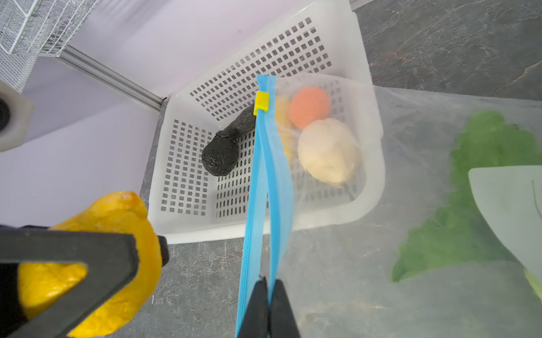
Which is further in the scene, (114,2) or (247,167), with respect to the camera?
(114,2)

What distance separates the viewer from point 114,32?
51.8cm

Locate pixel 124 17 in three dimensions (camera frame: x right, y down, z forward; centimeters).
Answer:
(-31.2, -30.2, 48.0)

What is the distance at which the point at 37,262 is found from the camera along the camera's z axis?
3.12 inches

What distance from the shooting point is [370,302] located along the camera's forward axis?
25.8 centimetres

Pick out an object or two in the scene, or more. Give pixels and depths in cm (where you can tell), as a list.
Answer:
- zip-top bag (399, 302): 24.5 cm
- zipper (271, 176)

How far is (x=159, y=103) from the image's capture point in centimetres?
74.7

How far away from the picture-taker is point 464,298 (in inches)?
8.60

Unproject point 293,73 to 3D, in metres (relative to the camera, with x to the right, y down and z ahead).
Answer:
(0.037, -0.144, 0.369)

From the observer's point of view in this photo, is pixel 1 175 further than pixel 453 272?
Yes

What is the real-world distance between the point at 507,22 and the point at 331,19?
187mm

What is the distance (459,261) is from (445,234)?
0.97 inches

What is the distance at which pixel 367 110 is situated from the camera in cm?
20.4

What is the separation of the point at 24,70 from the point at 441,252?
2.198 feet

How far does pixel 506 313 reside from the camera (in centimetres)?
20.1

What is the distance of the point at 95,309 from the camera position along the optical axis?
8.1cm

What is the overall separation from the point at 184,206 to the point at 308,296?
0.790 ft

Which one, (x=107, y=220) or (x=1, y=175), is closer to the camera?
(x=107, y=220)
